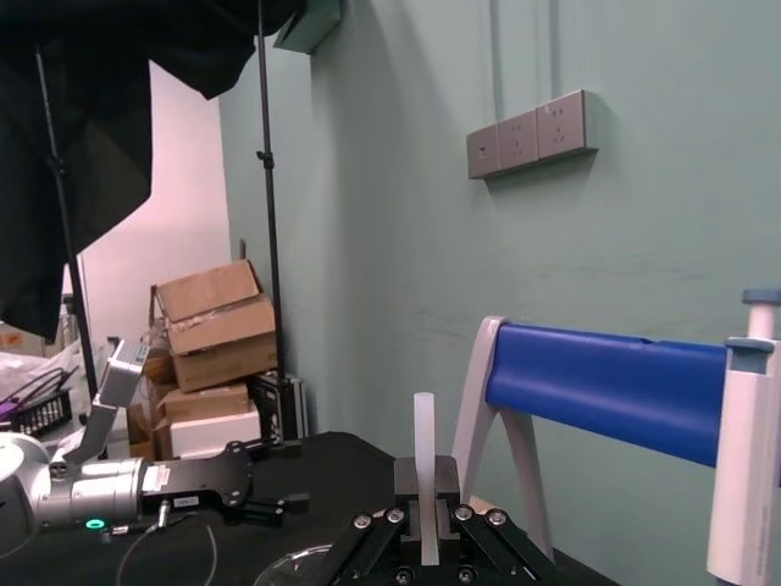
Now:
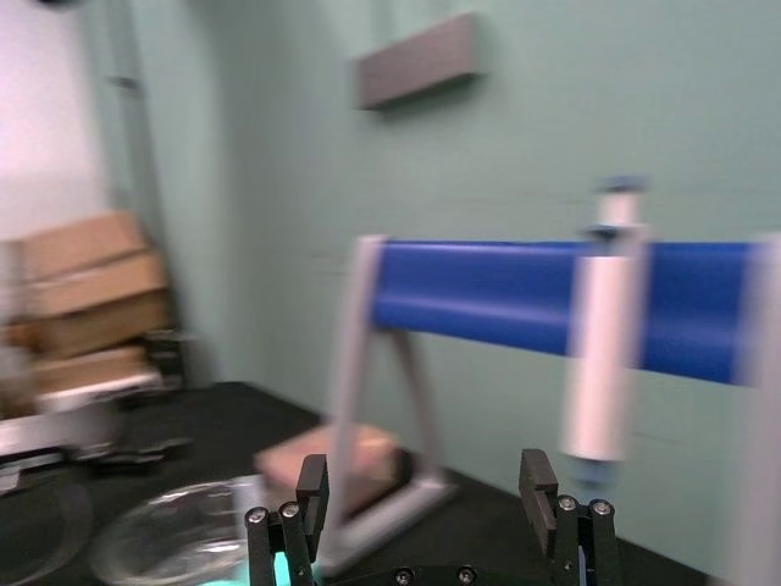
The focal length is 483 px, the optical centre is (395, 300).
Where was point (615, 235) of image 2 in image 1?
[756, 352]
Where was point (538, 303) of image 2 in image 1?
[667, 404]
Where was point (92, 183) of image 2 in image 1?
[218, 235]
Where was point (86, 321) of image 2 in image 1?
[205, 360]
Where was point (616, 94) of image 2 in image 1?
[743, 171]
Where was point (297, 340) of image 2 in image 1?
[395, 393]
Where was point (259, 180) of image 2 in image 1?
[368, 239]
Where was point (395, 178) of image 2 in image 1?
[502, 245]
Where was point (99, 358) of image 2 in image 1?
[214, 395]
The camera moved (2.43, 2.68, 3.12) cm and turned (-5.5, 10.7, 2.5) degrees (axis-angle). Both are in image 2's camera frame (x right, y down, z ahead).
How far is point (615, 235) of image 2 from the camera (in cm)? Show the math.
Same point in image 1: (756, 352)
Lens distortion: small
Without the rotation = (756, 352) rotated by (5.5, -10.7, -2.5) degrees = (631, 290)
Disparity in y = 290 - 235 = 55 px
Pixels from centre = 290 - 300 = -10 px
Depth = (focal length * move down - pixels from centre * move ahead) / disparity = (483 * 2.68 - (-10) * 3.12) / 55 = (1294.44 - (-31.2)) / 55 = 1325.64 / 55 = 24.1 cm
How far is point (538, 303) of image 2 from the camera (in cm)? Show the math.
Same point in image 1: (667, 404)
Lens distortion: small
Without the rotation = (667, 404) rotated by (5.5, -10.7, -2.5) degrees = (558, 341)
Disparity in y = 341 - 303 = 38 px
Pixels from centre = 341 - 300 = 41 px
Depth = (focal length * move down - pixels from centre * move ahead) / disparity = (483 * 2.68 - 41 * 3.12) / 38 = (1294.44 - 127.92) / 38 = 1166.52 / 38 = 30.7 cm
